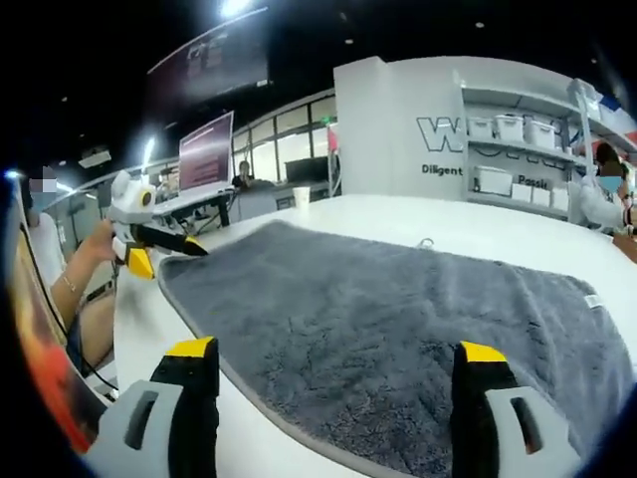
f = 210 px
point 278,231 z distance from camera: 49.0 centimeters.
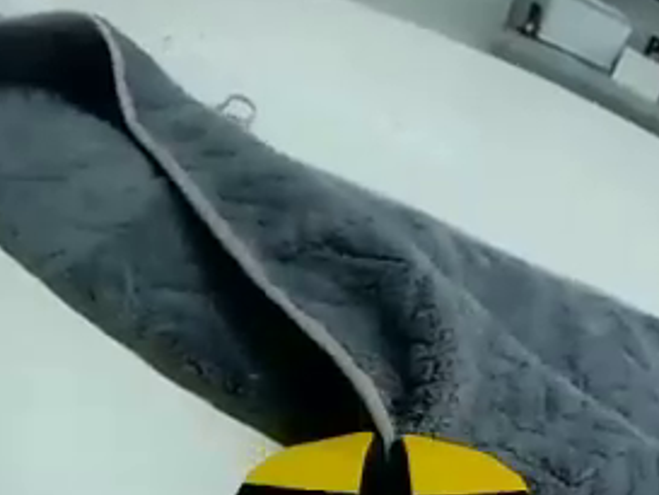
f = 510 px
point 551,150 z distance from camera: 48.6 centimeters.
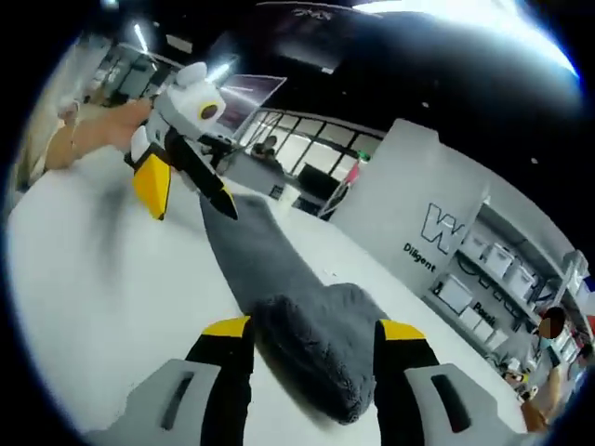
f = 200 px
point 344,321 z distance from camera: 19.2 centimeters.
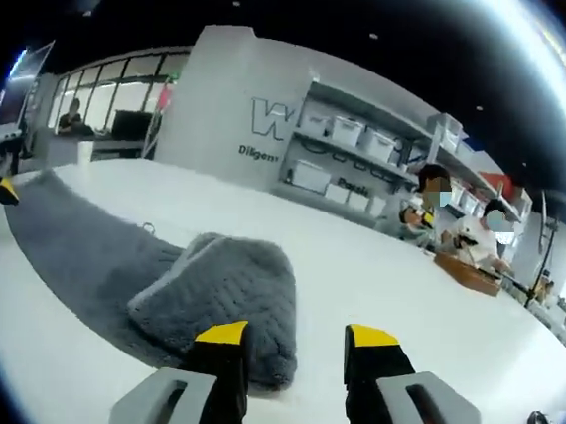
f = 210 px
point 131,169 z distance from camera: 63.2 centimeters.
